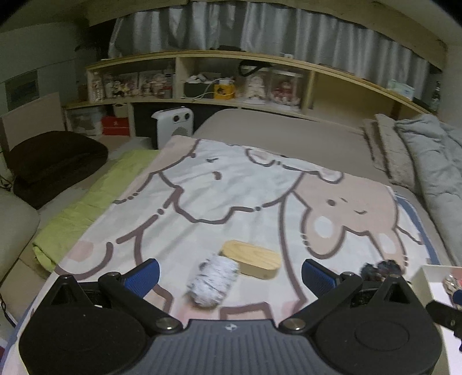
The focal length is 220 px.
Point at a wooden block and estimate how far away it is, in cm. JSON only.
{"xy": [259, 262], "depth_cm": 30.2}
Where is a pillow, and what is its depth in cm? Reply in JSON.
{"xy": [398, 161], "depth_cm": 64.8}
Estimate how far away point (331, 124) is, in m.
0.984
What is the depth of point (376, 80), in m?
0.959
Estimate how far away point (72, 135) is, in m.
0.824
